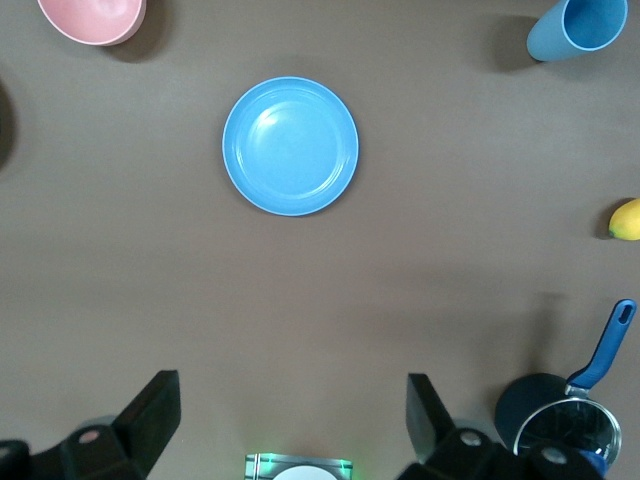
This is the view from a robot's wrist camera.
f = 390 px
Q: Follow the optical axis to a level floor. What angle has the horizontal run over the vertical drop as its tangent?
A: 11 deg
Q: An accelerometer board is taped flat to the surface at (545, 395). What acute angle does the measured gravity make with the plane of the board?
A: 5 deg
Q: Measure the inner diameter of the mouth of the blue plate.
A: 18.2cm
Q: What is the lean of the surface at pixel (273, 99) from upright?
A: 76 deg
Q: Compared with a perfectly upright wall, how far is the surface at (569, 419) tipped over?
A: 81 deg
